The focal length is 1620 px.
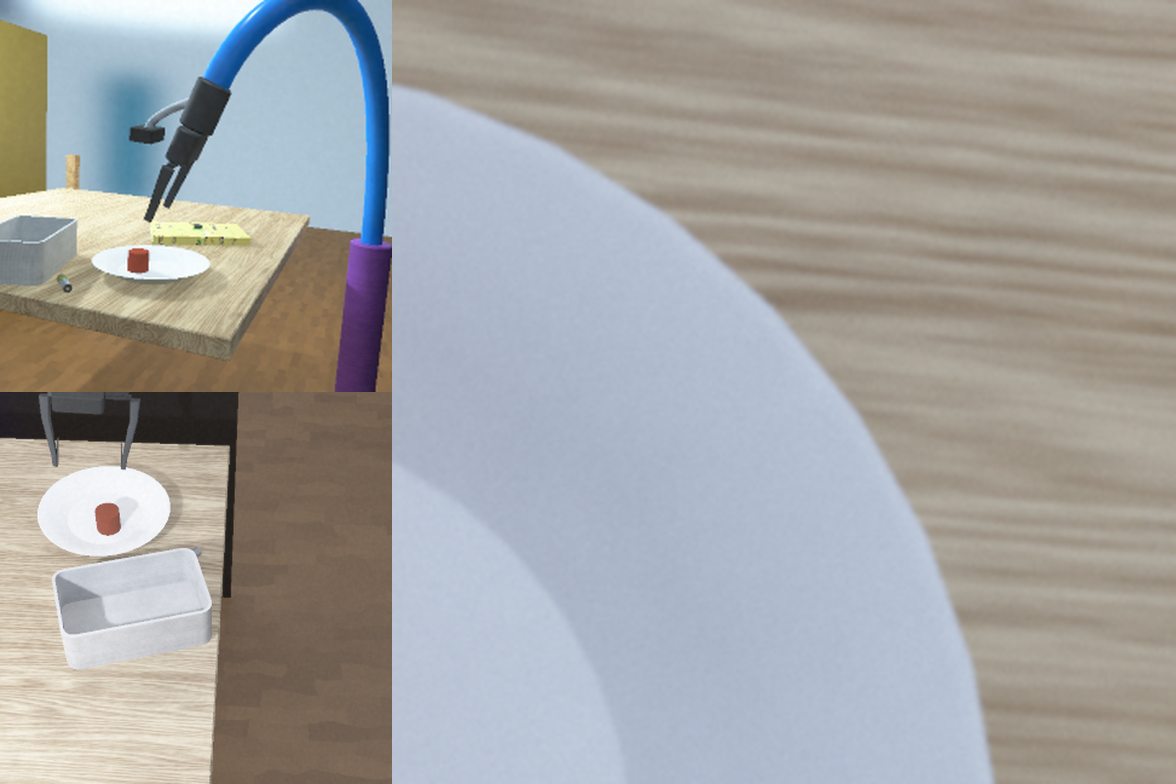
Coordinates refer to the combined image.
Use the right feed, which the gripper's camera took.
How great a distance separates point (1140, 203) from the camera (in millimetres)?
258

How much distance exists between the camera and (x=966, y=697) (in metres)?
0.214

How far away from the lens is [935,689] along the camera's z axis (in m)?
0.214

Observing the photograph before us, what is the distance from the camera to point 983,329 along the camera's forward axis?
9.76 inches

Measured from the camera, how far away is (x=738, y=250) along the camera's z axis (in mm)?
239
